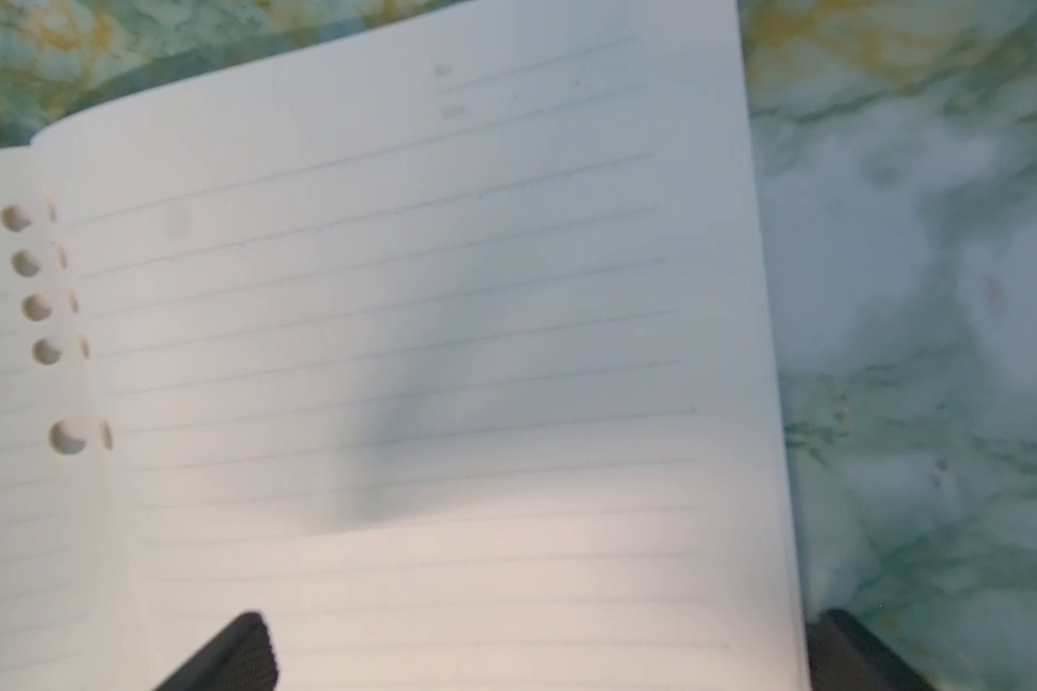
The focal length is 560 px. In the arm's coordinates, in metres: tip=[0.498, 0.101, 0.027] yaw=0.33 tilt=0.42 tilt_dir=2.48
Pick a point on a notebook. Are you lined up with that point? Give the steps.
Notebook: pixel (326, 348)
Going straight down, the gripper lands at: (537, 593)
Gap right in the picture ~ -0.044 m
Gap up in the picture ~ 0.045 m
Picture right, in the arm's axes = (cos(yaw), sin(yaw)) = (cos(0.33), sin(0.33)) = (0.946, 0.324)
Picture up, in the arm's axes = (-sin(yaw), cos(yaw)) = (-0.324, 0.946)
Move = gap right * picture right + gap up * picture up = -0.044 * (0.946, 0.324) + 0.045 * (-0.324, 0.946) = (-0.056, 0.028) m
New position = tip + move = (0.498, 0.101) + (-0.056, 0.028) = (0.442, 0.129) m
Length of the move = sqrt((-0.056)**2 + 0.028**2) = 0.063 m
Lined up (within 0.02 m)? 0.063 >= 0.02, so no
